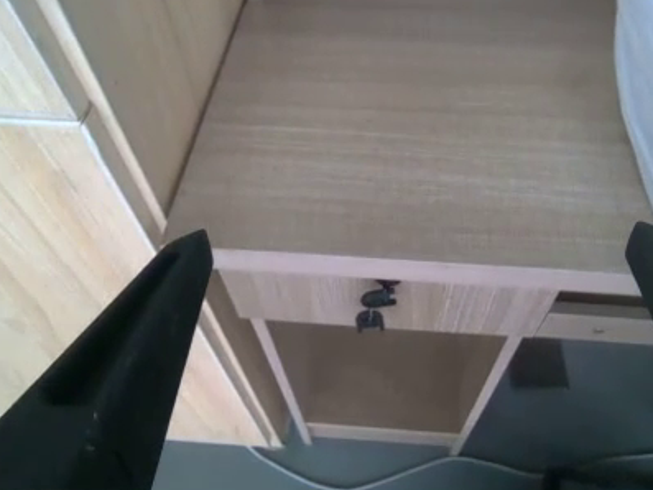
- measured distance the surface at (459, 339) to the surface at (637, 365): 403 mm
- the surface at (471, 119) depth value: 494 mm
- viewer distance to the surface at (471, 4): 603 mm
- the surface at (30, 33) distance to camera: 302 mm
